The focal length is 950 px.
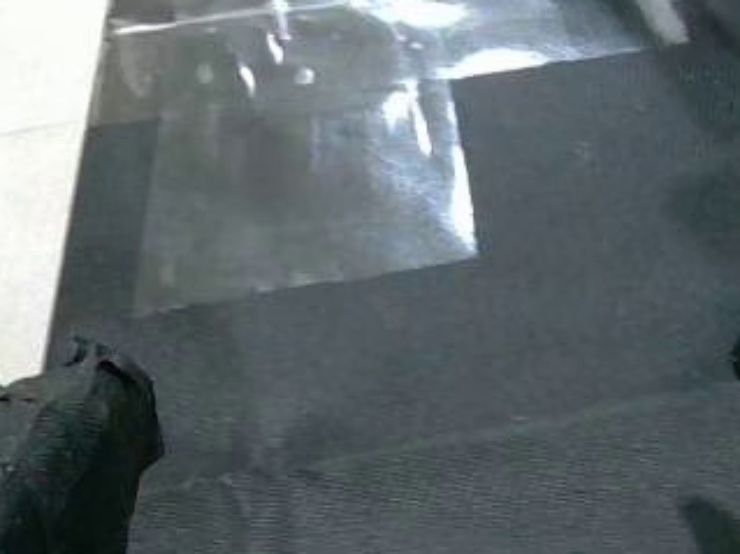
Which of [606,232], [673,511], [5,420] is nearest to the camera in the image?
[5,420]

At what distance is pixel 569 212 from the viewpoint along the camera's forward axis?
14.7 centimetres

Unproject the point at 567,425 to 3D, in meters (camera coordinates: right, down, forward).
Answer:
(0.026, 0.020, 0.124)

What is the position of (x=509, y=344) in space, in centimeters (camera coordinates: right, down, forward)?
(2.0, 1.0, 13.4)

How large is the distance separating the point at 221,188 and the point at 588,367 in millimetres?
68

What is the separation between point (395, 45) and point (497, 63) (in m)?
0.02

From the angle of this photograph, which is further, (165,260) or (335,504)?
(165,260)

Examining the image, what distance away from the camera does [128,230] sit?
0.16m

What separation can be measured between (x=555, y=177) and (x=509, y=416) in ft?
0.14

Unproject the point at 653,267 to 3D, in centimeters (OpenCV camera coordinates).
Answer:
(4.1, -0.1, 13.8)

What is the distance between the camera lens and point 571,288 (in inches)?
5.43

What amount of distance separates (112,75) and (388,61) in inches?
2.11

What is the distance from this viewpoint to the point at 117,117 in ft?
0.58

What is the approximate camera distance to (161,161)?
6.58 inches

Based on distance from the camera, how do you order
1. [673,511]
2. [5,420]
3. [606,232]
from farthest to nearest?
[606,232] → [673,511] → [5,420]

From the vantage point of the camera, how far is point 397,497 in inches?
4.79

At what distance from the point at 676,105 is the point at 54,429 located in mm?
118

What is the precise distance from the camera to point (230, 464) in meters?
0.13

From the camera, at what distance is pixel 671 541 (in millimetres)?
113

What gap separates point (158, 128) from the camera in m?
0.17

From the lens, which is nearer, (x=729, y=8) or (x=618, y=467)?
(x=618, y=467)

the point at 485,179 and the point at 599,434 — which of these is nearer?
the point at 599,434
